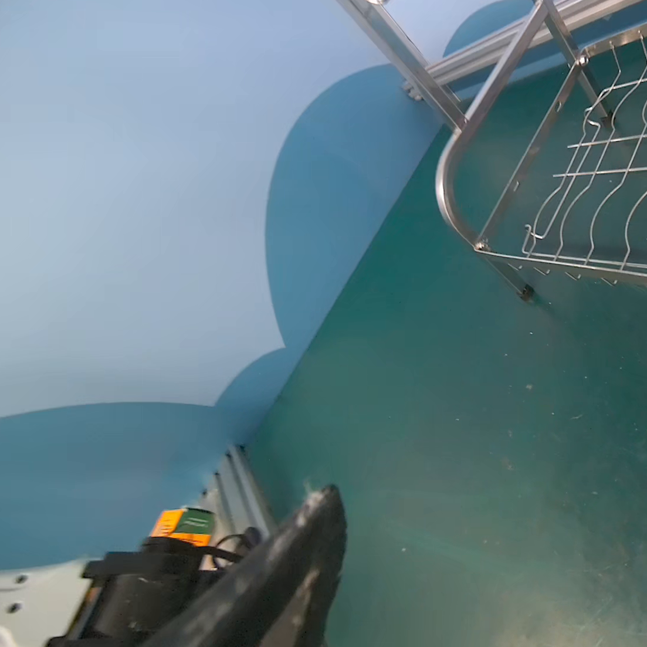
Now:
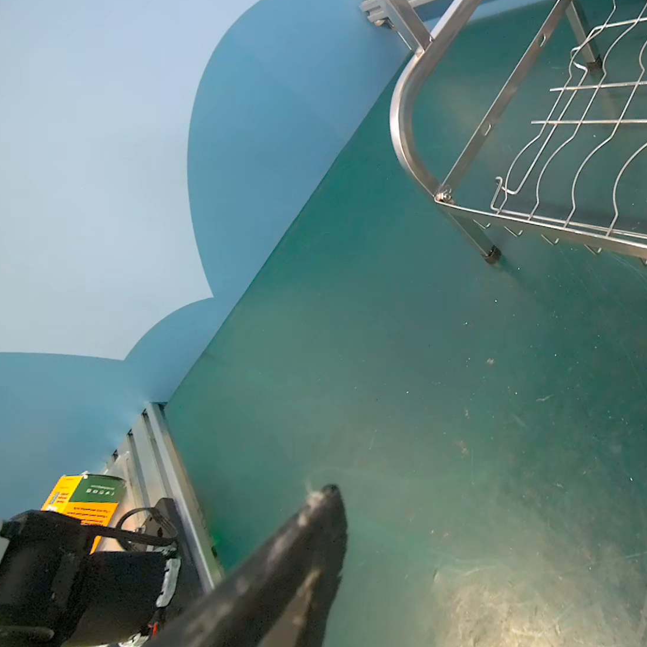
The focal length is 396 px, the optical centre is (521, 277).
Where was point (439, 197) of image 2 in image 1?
[477, 247]
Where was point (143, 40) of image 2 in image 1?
[232, 137]
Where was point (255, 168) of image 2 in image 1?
[318, 232]
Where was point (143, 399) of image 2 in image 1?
[227, 442]
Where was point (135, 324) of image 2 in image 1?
[222, 375]
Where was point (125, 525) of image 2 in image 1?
[220, 549]
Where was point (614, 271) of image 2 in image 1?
[633, 299]
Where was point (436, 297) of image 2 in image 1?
[478, 333]
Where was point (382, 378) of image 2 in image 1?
[434, 409]
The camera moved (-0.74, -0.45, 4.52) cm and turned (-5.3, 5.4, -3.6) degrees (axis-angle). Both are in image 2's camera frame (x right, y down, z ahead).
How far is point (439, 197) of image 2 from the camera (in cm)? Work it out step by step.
Same point in image 1: (477, 247)
Lens distortion: small
With the camera's turn undone = (477, 247) rotated by (5.3, -5.4, 3.6) degrees = (441, 205)
Disparity in y = 205 − 197 = 8 px, too small to triangulate
Depth ≈ 30.3 cm
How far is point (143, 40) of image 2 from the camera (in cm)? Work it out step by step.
Same point in image 1: (232, 137)
Lens distortion: small, but non-square pixels can throw off triangulation
Depth ≈ 50.7 cm
